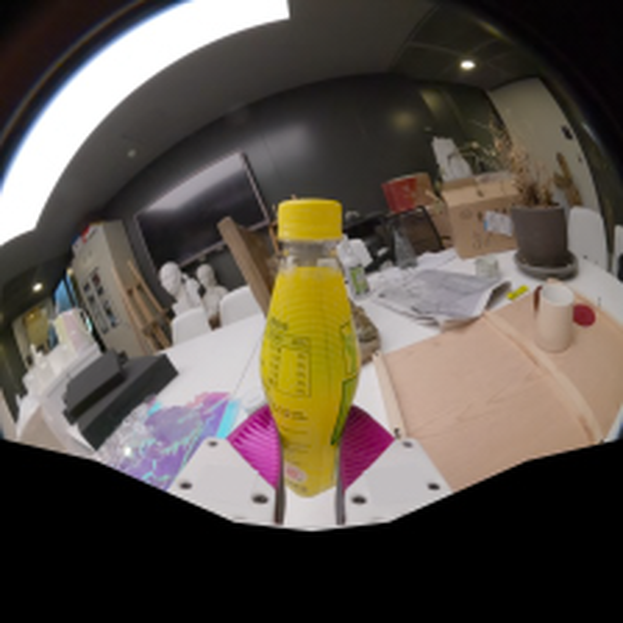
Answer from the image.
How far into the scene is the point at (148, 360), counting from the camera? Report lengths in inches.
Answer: 31.6
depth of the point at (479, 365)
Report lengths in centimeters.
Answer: 33.9
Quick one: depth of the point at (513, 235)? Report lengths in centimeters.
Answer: 65.1
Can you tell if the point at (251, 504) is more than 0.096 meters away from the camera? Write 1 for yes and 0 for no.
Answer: 0
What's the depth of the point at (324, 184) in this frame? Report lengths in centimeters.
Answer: 223.5
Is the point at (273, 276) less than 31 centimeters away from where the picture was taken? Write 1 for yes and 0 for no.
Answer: 0
